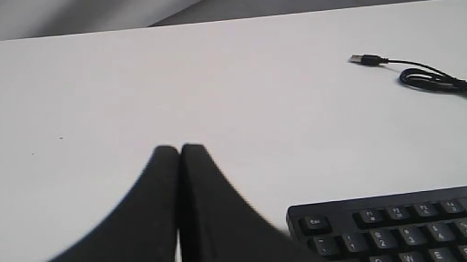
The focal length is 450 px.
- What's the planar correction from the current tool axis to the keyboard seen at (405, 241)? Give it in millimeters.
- You'd move 155 millimeters to the right and 143 millimeters down.
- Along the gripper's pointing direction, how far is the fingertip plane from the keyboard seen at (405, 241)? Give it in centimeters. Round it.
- The keyboard seen at (405, 241) is 15 centimeters ahead.
